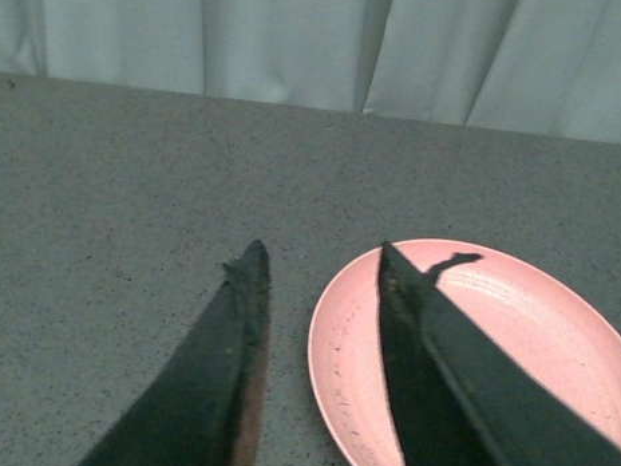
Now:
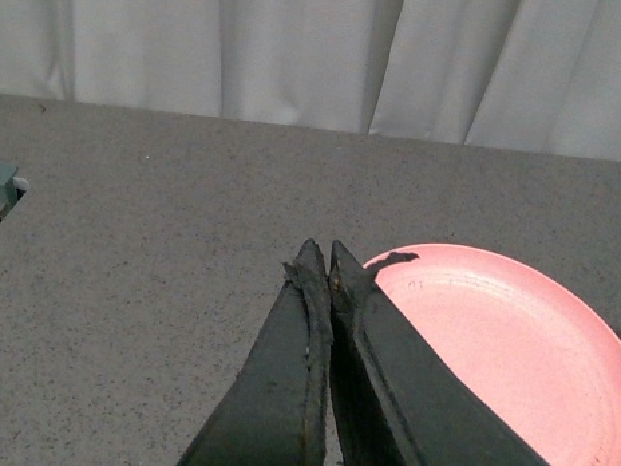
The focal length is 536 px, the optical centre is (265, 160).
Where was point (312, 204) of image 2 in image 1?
[297, 191]
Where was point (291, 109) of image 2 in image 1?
[279, 86]
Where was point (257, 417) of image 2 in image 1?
on the gripper
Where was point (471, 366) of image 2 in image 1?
hidden
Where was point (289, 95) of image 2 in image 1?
[277, 72]
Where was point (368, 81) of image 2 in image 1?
[362, 56]
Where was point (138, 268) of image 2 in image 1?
[102, 263]
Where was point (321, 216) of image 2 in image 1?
[307, 205]
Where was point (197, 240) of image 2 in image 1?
[169, 232]
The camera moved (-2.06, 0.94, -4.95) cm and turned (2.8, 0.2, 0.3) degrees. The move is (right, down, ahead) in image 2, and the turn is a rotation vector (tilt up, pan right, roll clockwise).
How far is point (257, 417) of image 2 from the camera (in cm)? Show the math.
Same point in image 1: it moves with the camera, so can't triangulate
Depth ≈ 6.1 cm
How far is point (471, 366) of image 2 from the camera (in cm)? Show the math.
Same point in image 1: hidden, so can't triangulate
Depth ≈ 41.1 cm
